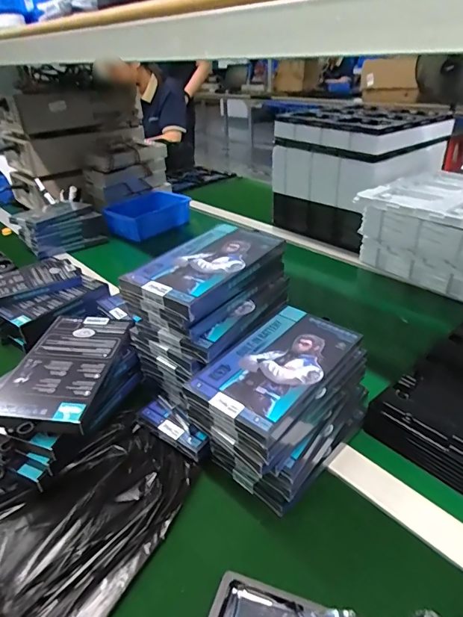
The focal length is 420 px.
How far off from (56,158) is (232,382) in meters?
0.929

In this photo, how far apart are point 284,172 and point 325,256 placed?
0.234m

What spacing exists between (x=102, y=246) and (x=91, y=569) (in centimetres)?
80.1

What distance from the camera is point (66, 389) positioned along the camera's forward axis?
407 millimetres

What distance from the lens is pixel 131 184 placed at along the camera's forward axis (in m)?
1.107

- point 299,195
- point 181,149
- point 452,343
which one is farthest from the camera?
point 181,149

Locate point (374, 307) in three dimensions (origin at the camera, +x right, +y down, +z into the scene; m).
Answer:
(0.317, -0.002, 0.931)

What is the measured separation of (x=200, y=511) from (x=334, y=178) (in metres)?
0.743

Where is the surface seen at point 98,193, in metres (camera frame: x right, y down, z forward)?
(-0.352, -0.304, 1.106)

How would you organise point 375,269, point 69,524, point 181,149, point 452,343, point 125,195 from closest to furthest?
1. point 69,524
2. point 452,343
3. point 375,269
4. point 125,195
5. point 181,149

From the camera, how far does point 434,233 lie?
72.4 cm

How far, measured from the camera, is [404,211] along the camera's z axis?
0.715 metres

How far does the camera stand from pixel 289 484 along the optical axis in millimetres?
382

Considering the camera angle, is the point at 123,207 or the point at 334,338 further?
the point at 123,207

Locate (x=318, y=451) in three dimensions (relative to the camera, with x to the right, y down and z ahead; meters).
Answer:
(0.087, 0.143, 0.419)

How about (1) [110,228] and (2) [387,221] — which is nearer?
(2) [387,221]

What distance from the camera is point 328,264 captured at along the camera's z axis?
929 mm

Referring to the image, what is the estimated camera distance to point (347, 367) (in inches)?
16.37

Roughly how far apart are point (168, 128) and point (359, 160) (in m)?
1.119

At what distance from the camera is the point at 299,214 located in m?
1.015

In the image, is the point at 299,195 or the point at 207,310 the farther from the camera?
the point at 299,195

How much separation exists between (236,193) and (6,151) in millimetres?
705

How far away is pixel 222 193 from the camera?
1.422 m
